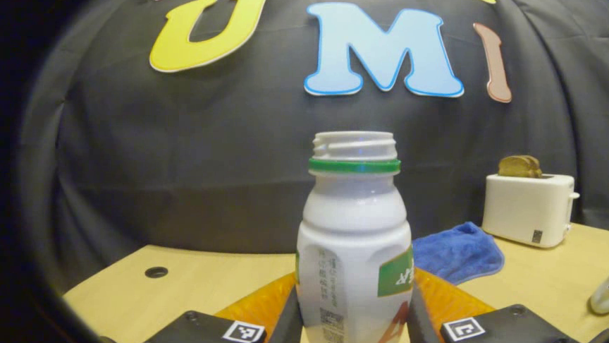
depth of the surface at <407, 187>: 0.428m
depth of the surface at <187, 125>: 0.449m
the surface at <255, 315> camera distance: 0.081m
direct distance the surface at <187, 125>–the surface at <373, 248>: 0.501m
